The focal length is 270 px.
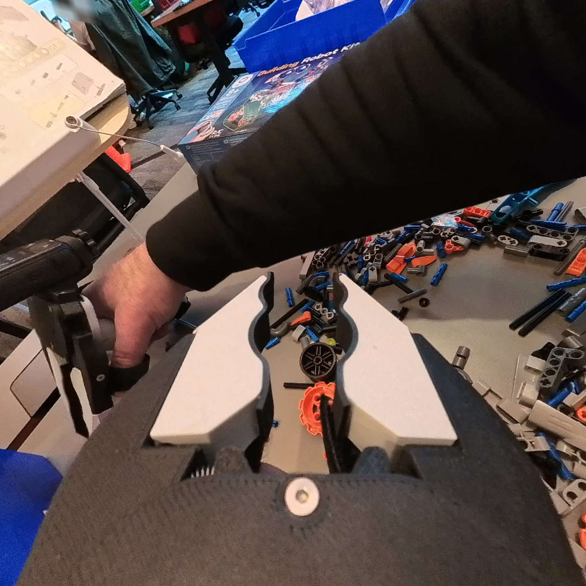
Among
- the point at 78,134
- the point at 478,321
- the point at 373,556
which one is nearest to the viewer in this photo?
the point at 373,556

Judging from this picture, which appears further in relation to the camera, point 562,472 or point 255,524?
point 562,472

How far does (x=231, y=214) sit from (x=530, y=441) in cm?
23.1

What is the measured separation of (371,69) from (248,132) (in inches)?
12.13

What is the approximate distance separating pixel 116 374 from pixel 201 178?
176 millimetres

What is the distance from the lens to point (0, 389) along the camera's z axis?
390 mm

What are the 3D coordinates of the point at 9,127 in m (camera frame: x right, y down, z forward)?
(-0.239, -0.139, 0.252)

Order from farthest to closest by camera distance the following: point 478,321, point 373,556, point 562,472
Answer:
point 478,321
point 562,472
point 373,556

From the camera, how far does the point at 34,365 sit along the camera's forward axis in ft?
1.28

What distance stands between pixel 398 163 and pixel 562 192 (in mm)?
200

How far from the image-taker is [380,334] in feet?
0.30

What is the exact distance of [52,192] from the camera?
271 millimetres

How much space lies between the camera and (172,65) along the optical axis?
129.07 inches

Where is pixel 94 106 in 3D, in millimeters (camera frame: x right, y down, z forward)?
(-187, -176, 280)

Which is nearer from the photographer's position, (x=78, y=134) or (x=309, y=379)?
(x=309, y=379)

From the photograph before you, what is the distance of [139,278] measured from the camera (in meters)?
0.23

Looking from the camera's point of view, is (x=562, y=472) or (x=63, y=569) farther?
(x=562, y=472)

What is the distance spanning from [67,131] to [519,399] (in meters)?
0.41

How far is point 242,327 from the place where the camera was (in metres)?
0.10

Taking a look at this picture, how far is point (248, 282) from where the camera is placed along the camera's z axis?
323mm

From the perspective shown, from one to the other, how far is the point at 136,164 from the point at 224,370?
3476mm

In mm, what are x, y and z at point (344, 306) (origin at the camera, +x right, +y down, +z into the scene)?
(20, 6, 106)

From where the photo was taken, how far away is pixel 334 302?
132 millimetres
